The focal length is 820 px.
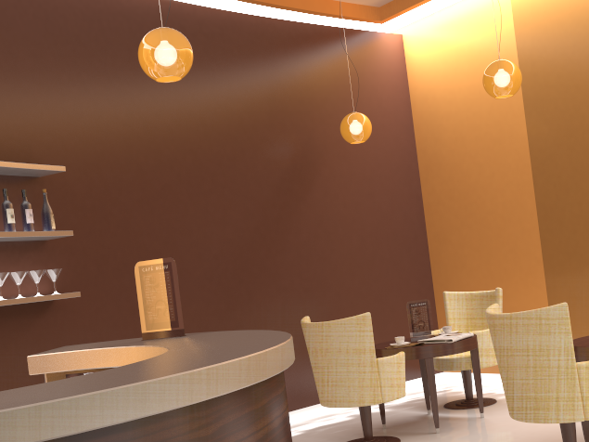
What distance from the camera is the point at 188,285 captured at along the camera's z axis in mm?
6920

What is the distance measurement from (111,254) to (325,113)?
2.86 m

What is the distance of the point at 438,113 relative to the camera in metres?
8.64

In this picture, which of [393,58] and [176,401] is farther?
[393,58]

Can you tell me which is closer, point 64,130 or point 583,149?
point 64,130

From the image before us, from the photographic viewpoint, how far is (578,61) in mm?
7185

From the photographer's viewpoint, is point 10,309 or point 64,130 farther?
point 64,130

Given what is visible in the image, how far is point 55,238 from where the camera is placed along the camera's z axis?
19.0 ft

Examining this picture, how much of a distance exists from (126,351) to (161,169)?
304 centimetres

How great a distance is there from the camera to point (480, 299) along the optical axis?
752 cm

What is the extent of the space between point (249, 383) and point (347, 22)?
6518 mm

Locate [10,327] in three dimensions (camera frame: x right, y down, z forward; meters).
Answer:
(-1.86, 0.70, 5.52)

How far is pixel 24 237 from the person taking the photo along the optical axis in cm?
544

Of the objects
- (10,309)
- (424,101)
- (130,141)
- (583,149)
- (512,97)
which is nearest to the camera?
(10,309)

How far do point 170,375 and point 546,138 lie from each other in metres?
5.89

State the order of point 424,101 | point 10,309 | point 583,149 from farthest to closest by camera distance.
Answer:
point 424,101
point 583,149
point 10,309

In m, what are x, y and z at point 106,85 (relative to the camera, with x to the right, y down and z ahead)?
(-1.45, -1.04, 6.57)

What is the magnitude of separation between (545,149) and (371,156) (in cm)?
184

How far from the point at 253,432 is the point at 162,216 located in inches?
165

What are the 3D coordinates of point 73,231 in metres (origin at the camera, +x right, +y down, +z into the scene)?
(-1.60, 0.08, 6.11)

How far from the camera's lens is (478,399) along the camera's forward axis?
6.56m

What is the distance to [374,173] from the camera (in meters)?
8.55

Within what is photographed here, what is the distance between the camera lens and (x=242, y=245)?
24.3 ft
